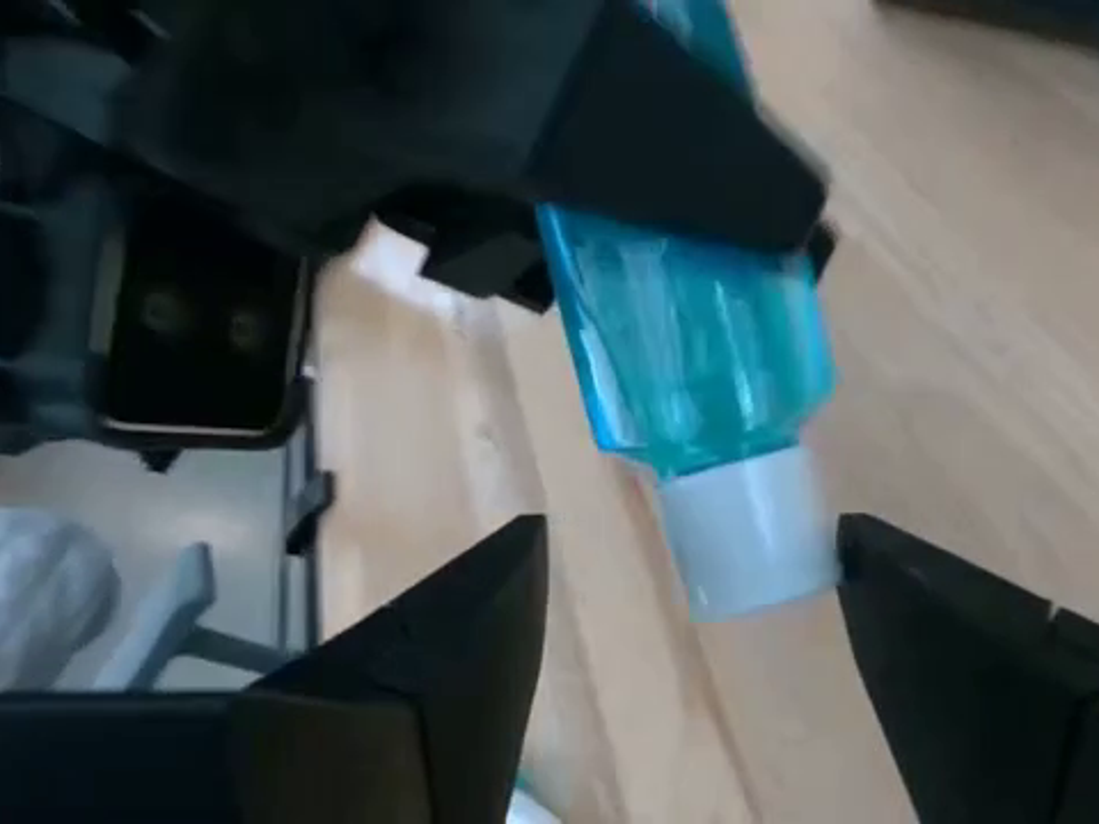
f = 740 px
What's the minimum gripper opening that fits around the white cap located at column 745, row 518 in centimetres?
2.1 cm
So how long's the blue bottle?
[A] 2.6 cm [B] 4.9 cm
B
Judging by the image, how wide do you think the blue bottle is?
[A] 3.3 cm [B] 1.7 cm
A
camera to the blue bottle distance pls
[A] 15.0 cm [B] 35.9 cm [C] 23.2 cm [D] 9.7 cm
D
